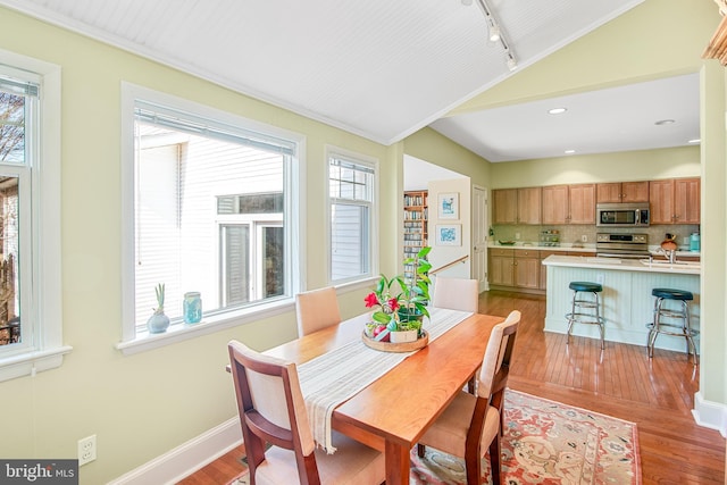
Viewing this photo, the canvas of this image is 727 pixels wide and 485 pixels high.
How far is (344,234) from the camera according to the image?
11.3 feet

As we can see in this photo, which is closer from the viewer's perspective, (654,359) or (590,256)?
(654,359)

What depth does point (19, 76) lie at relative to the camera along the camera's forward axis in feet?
4.66

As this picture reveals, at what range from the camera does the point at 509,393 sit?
2.86 meters

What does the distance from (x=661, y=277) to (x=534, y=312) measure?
73.9 inches

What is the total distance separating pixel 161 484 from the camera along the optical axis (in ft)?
6.08

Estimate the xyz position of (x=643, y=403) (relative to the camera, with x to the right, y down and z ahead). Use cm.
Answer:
(215, 124, 269)

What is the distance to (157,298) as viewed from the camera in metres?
1.97

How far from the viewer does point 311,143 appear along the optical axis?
2.86 m

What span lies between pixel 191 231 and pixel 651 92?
4496mm

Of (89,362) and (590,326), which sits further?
(590,326)

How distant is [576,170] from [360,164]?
515cm

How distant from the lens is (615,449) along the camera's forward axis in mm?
2146

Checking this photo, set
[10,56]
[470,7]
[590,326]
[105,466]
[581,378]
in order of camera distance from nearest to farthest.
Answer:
[10,56]
[105,466]
[470,7]
[581,378]
[590,326]

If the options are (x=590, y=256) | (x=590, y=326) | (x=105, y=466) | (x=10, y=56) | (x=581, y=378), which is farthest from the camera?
(x=590, y=256)

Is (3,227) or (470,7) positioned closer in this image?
(3,227)

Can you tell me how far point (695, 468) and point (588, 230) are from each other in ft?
18.2

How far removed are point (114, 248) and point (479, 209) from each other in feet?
20.4

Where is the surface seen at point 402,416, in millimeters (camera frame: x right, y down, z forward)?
(136, 602, 1210)

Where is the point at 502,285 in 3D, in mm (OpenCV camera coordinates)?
(2829, 878, 7105)

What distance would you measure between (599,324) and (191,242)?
13.7 ft

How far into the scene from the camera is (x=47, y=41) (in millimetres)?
1483

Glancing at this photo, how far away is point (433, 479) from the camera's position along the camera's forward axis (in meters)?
1.90
